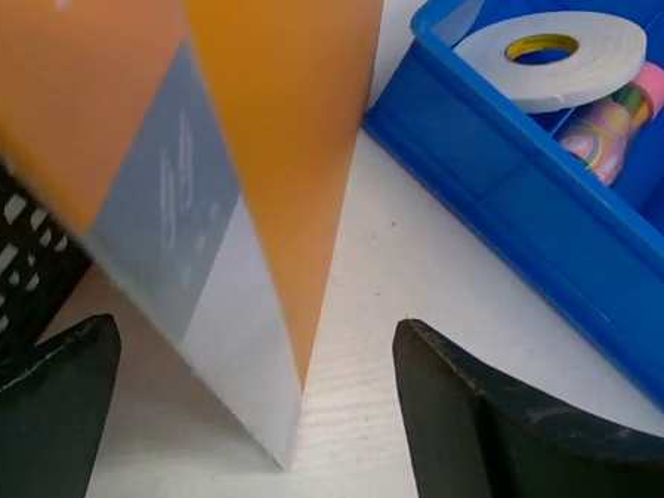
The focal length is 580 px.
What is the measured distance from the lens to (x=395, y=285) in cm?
33.1

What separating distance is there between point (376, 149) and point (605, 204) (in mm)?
134

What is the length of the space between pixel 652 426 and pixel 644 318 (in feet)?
0.252

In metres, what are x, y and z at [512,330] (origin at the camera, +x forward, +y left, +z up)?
(0.343, -0.103, -0.047)

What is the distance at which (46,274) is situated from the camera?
235mm

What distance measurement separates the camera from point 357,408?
0.978 ft

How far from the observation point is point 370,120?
355 mm

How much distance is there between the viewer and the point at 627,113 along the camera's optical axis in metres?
0.369

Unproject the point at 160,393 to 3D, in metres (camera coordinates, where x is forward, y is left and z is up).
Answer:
(0.270, 0.082, -0.070)

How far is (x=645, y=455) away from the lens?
6.3cm

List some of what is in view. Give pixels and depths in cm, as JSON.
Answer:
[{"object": "tape roll", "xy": [552, 53], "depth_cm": 37.8}, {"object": "blue tray", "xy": [552, 222], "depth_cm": 31.4}]

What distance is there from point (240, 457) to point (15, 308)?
0.124 metres

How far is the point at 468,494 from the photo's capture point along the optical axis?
9.4cm

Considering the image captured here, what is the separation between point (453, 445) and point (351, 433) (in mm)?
199

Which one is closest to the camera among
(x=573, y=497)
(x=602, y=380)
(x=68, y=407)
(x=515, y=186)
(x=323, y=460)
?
(x=573, y=497)

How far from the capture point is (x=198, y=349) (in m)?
0.127

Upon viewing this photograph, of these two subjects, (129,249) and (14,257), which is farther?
(14,257)

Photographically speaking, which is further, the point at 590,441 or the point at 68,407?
the point at 68,407
